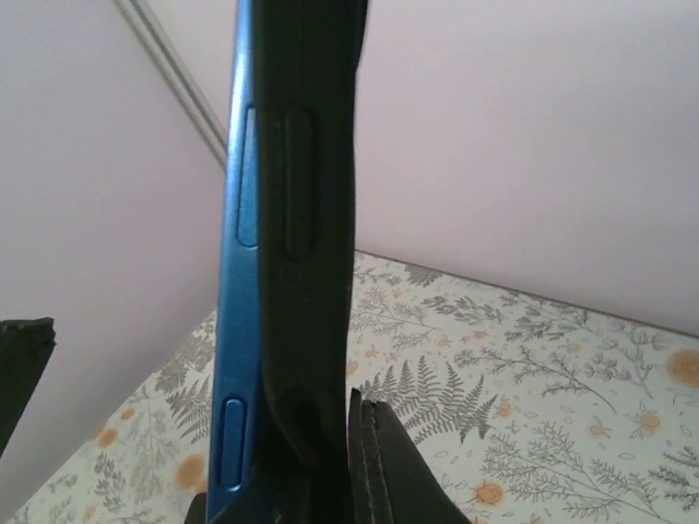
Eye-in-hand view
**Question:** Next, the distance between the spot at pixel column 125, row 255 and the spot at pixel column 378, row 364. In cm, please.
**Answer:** roughly 42.1cm

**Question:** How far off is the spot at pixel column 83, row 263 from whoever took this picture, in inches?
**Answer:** It's about 25.8in away.

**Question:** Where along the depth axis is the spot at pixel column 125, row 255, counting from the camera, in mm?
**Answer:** 696mm from the camera.

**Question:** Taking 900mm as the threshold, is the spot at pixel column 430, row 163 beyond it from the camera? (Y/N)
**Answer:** N.

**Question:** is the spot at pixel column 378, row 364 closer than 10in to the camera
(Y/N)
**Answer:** N.

